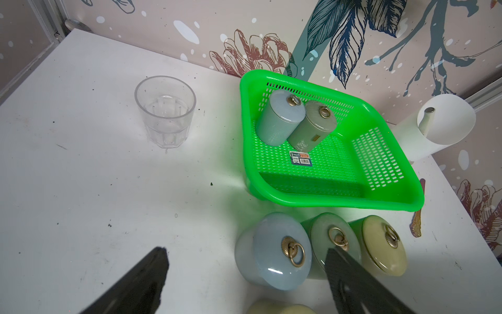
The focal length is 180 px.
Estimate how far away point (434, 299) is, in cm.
34.7
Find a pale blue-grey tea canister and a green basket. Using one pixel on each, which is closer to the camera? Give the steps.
Pale blue-grey tea canister: pixel (283, 115), depth ≈ 31.8 cm
Green basket: pixel (359, 173), depth ≈ 43.1 cm
Depths: 31.8 < 43.1
Closer: pale blue-grey tea canister
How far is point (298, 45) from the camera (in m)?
0.460
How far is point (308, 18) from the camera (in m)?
0.415
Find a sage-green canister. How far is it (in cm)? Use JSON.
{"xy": [318, 124], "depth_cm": 33.6}
